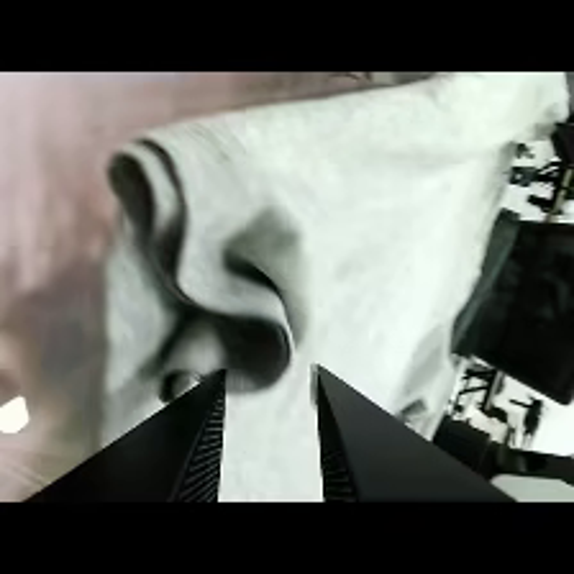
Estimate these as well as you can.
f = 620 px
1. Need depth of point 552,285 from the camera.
Somewhere near 1.7m.
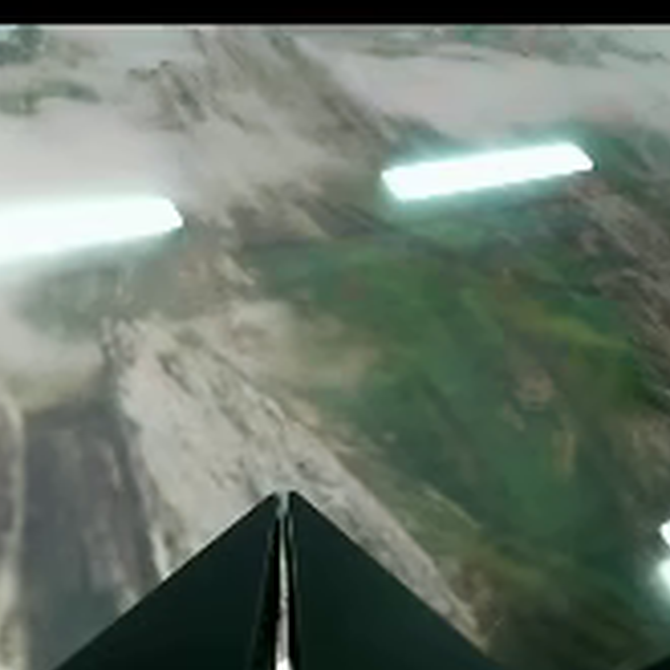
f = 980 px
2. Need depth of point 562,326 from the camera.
Somewhere near 0.6m.
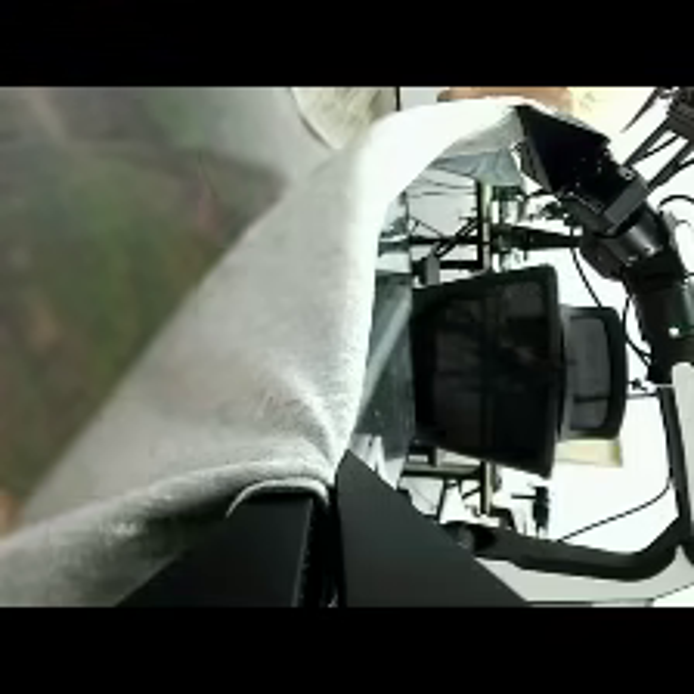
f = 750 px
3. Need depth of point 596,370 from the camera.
Somewhere near 1.7m.
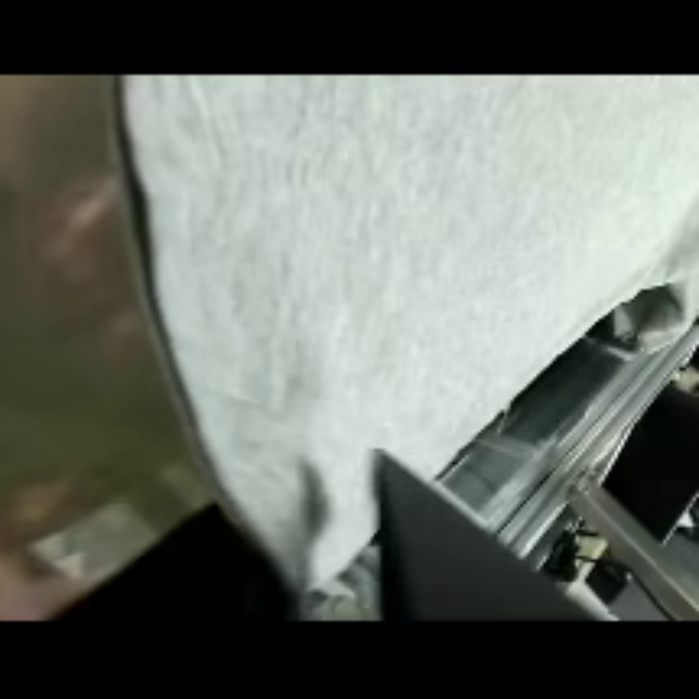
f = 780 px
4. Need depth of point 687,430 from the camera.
Somewhere near 0.7m.
